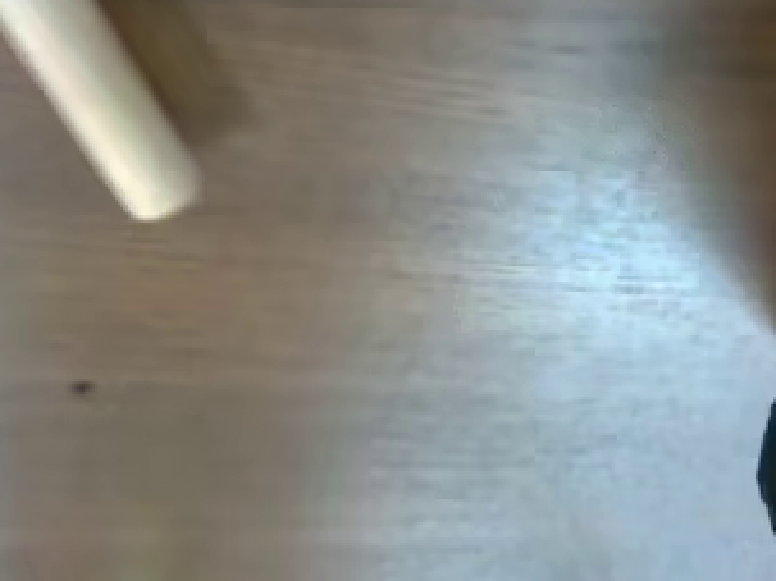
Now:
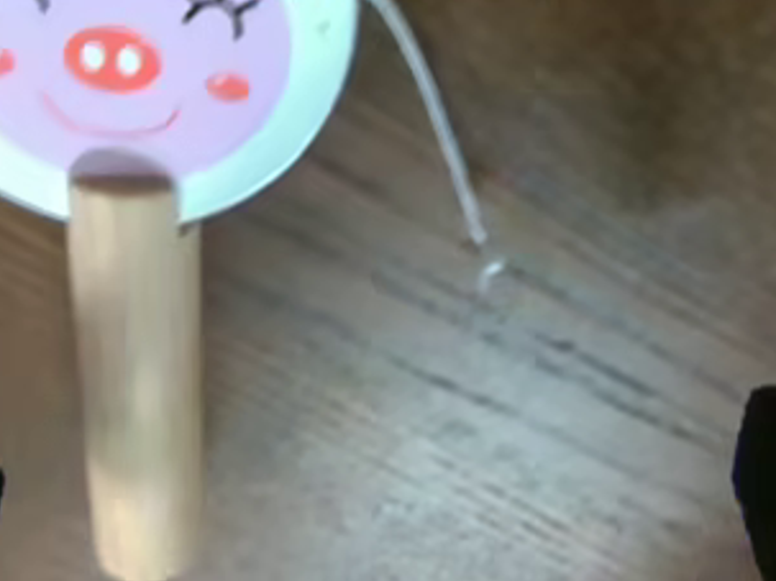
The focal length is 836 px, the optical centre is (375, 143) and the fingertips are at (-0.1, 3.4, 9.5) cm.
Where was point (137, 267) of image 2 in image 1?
out of view
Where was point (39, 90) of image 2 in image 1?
out of view
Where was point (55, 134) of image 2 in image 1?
out of view
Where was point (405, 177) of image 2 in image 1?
out of view
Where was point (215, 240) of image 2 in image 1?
out of view
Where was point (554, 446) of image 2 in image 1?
[437, 19]
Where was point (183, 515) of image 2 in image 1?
[167, 156]
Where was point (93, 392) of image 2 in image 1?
[51, 88]
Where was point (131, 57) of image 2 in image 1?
out of view
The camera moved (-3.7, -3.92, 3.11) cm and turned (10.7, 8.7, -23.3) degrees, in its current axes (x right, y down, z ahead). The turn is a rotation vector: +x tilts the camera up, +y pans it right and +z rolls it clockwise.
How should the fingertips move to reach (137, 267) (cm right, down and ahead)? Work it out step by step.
Same point in image 1: out of view, so can't triangulate
Depth ≈ 9.3 cm
Right of the camera = (x - centre x) * depth / focal length = (137 - 375) * 9.3 / 836 = -2.6 cm
Down from the camera = (y - centre y) * depth / focal length = (267 - 143) * 9.3 / 836 = 1.4 cm
From the fingertips = (right, down, depth) - fingertips = (-2.6, 1.4, 9.3) - (-0.1, 3.4, 9.5) = (-2.5, -2.0, -0.2) cm
If I closed now, would that point be between the fingertips? no
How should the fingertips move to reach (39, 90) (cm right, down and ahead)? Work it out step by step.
Same point in image 1: out of view, so can't triangulate
Depth ≈ 8.6 cm
Right of the camera = (x - centre x) * depth / focal length = (39 - 375) * 8.6 / 836 = -3.5 cm
Down from the camera = (y - centre y) * depth / focal length = (90 - 143) * 8.6 / 836 = -0.5 cm
From the fingertips = (right, down, depth) - fingertips = (-3.5, -0.5, 8.6) - (-0.1, 3.4, 9.5) = (-3.4, -3.9, -0.9) cm
If I closed now, would that point be between the fingertips? no
